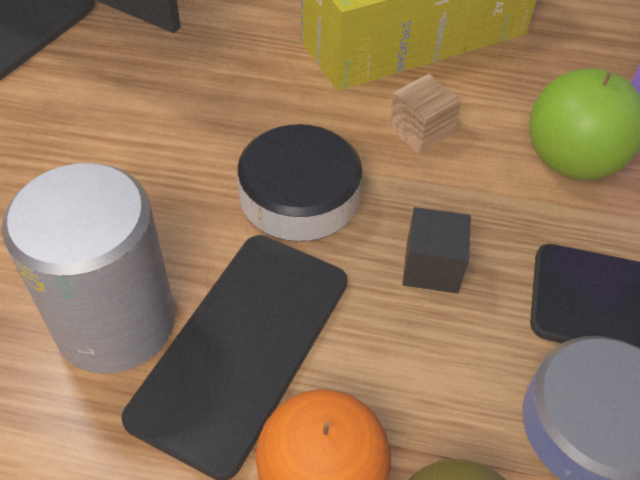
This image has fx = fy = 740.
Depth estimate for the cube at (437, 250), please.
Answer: The camera is separated from the cube at (437, 250) by 453 millimeters.
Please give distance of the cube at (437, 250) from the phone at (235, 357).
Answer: The distance separating the cube at (437, 250) and the phone at (235, 357) is roughly 139 millimeters.
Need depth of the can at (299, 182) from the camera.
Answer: The photo places the can at (299, 182) at a depth of 487 millimeters.
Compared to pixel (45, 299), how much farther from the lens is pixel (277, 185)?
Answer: Taking pixel (45, 299) as the reference, pixel (277, 185) is farther away by 108 millimeters.
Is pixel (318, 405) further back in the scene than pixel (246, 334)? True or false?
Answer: false
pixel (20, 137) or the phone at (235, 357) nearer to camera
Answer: Measured from the camera, the closer of pixel (20, 137) and the phone at (235, 357) is the phone at (235, 357).
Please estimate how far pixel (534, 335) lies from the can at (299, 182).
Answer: Pixel (534, 335) and the can at (299, 182) sit about 179 millimeters from each other.
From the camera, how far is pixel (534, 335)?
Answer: The range from the camera to pixel (534, 335) is 461 millimeters.
